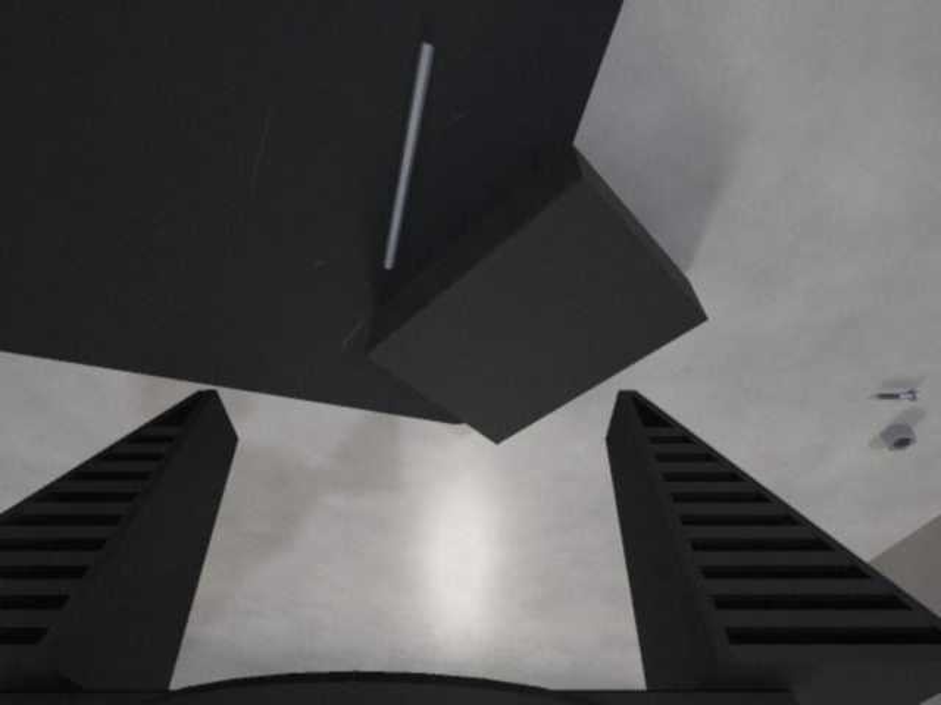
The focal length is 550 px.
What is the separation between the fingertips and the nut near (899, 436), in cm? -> 28.3 centimetres
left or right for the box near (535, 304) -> right
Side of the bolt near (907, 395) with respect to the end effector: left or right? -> right
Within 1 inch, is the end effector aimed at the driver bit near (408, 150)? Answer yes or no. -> yes
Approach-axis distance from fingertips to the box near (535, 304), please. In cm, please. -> 8.3 centimetres
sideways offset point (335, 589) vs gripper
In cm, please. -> left by 9.0 centimetres
